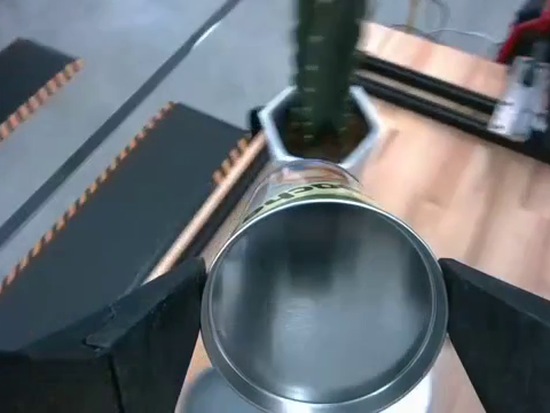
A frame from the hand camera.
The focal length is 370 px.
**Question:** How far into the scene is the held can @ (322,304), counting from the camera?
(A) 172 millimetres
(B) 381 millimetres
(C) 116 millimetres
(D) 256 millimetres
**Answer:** C

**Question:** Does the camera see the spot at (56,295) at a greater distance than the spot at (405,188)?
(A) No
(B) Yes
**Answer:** B

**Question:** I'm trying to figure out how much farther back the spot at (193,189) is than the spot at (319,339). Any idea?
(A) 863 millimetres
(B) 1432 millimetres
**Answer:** B

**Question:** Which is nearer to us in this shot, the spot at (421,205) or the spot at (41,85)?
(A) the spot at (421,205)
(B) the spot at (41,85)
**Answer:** A

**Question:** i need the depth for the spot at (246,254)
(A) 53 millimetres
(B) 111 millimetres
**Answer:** B

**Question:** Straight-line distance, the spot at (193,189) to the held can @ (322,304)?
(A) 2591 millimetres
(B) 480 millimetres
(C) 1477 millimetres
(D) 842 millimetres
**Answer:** C

